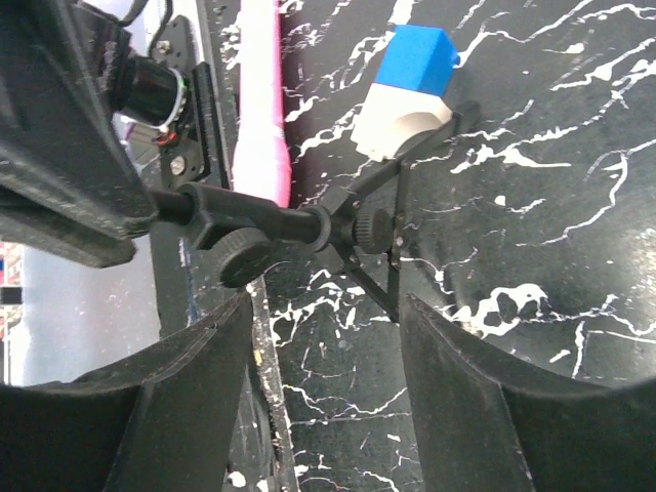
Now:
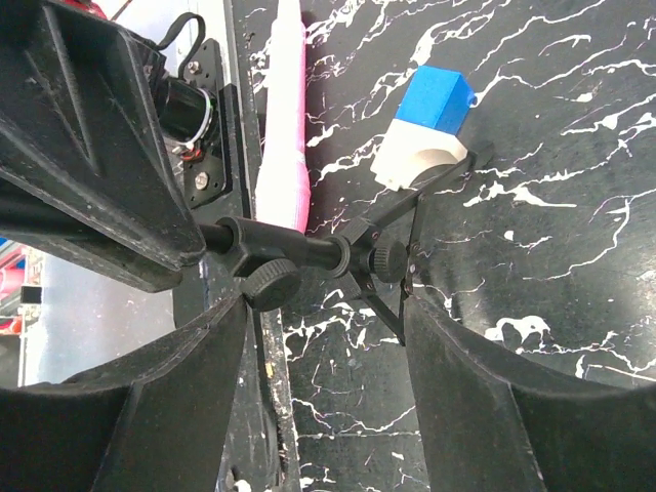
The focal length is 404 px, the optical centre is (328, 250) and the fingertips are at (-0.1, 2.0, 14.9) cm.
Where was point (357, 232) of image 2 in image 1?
[336, 201]
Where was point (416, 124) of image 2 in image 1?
[397, 87]
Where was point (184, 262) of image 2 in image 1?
[131, 228]
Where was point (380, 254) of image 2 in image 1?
[363, 223]
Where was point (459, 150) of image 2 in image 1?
[443, 111]
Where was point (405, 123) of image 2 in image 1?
[385, 87]
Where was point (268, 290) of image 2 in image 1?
[235, 261]
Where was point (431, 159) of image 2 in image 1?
[414, 125]
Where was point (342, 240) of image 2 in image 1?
[321, 210]
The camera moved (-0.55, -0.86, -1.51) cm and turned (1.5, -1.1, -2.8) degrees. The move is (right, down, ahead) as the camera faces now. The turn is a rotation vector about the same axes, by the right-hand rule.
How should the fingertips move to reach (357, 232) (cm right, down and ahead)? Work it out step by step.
Match in image 1: (336, 201)
Lens distortion: small
With the camera's turn undone = (336, 201) rotated by (-1.5, 1.1, 2.8) degrees = (346, 212)
Parallax in y = 212 - 232 = -20 px
Pixels from centre = 212 - 250 = -38 px
Depth = (focal length * move down - pixels from centre * move ahead) / parallax = (404 * (-0.86) - (-38) * (-1.51)) / (-20) = (-347.44 - 57.38) / (-20) = -404.82 / (-20) = 20.2 cm
Right of the camera = (x - centre x) * depth / focal length = (357 - 328) * 20.2 / 404 = 1.4 cm
Down from the camera = (y - centre y) * depth / focal length = (232 - 250) * 20.2 / 404 = -0.9 cm
From the fingertips = (right, down, depth) - fingertips = (1.4, -0.9, 20.2) - (-0.1, 2.0, 14.9) = (1.5, -2.9, 5.3) cm
If I closed now, would that point be between the fingertips? no
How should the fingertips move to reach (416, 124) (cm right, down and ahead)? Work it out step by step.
Match in image 1: (397, 87)
Lens distortion: small
With the camera's turn undone = (397, 87) rotated by (-1.5, 1.1, 2.8) degrees = (412, 102)
Parallax in y = 102 - 124 = -22 px
Pixels from centre = 102 - 250 = -148 px
Depth = (focal length * move down - pixels from centre * move ahead) / parallax = (404 * (-0.86) - (-148) * (-1.51)) / (-22) = (-347.44 - 223.48) / (-22) = -570.92 / (-22) = 26.0 cm
Right of the camera = (x - centre x) * depth / focal length = (416 - 328) * 26.0 / 404 = 5.7 cm
Down from the camera = (y - centre y) * depth / focal length = (124 - 250) * 26.0 / 404 = -8.1 cm
From the fingertips = (right, down, depth) - fingertips = (5.7, -8.1, 26.0) - (-0.1, 2.0, 14.9) = (5.8, -10.1, 11.1) cm
If I closed now, would that point be between the fingertips? no
